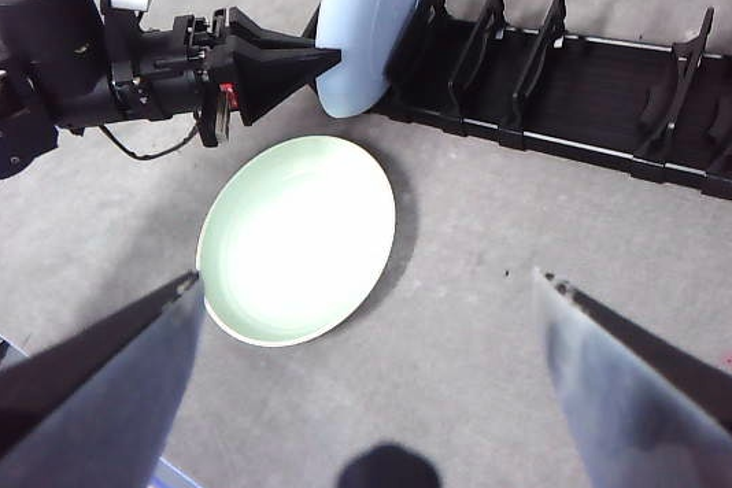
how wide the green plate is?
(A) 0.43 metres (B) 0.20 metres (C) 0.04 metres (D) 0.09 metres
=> B
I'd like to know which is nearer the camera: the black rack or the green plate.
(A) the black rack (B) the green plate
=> A
